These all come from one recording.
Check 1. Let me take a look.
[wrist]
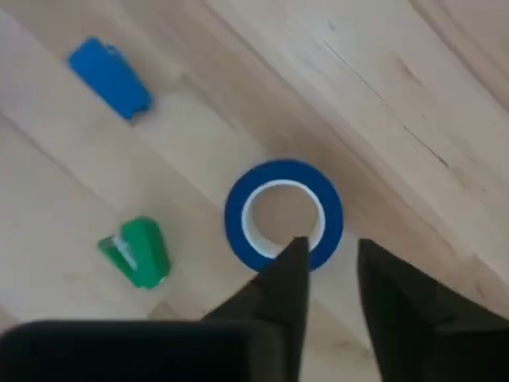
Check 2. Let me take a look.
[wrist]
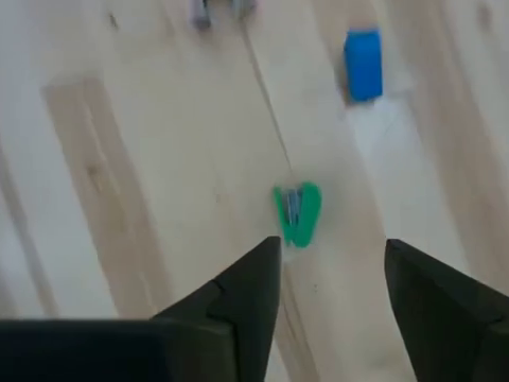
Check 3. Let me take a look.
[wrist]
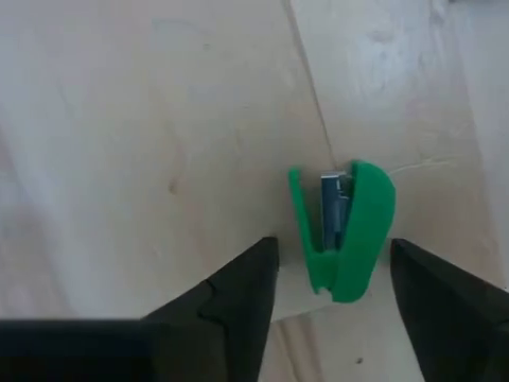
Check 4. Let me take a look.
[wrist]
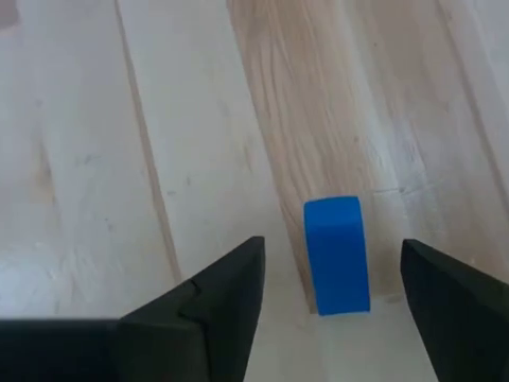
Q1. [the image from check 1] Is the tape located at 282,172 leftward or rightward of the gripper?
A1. left

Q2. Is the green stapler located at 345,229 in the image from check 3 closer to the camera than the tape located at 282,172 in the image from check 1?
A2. yes

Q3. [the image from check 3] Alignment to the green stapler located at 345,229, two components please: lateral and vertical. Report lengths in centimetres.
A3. right by 0.1, then up by 1.4

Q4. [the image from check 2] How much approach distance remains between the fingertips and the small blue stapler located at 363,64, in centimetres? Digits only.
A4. 11.3

